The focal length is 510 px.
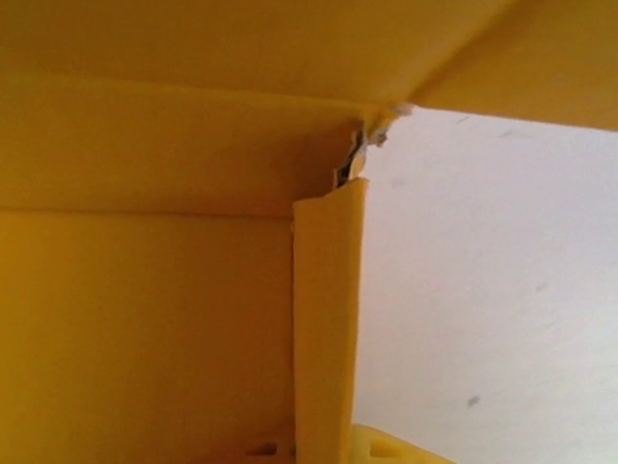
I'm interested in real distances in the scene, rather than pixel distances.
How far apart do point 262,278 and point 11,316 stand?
41mm

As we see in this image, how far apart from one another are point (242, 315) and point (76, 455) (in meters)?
0.036

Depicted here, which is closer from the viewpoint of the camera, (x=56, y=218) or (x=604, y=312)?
(x=56, y=218)

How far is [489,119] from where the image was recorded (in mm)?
105

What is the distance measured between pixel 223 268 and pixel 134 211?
18mm

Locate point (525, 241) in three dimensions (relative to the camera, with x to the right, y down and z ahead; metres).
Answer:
(0.046, 0.002, 0.107)

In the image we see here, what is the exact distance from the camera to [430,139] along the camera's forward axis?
0.101 meters

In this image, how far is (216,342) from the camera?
0.295 feet

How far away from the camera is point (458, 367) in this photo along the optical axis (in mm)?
102

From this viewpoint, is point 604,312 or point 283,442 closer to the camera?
point 283,442

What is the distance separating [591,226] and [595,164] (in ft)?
0.045

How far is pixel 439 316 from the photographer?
101 mm

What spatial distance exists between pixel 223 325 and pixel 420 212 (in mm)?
44

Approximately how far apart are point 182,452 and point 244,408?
1.3 centimetres

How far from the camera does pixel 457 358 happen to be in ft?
0.335

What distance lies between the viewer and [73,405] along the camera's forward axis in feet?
0.276

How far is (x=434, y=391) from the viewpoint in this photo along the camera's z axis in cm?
10.0

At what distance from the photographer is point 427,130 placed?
0.101 m

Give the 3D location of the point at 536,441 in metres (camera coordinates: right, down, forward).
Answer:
(0.050, 0.046, 0.107)

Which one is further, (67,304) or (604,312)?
(604,312)

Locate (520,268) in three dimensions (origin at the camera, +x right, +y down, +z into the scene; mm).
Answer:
(45, 8, 106)
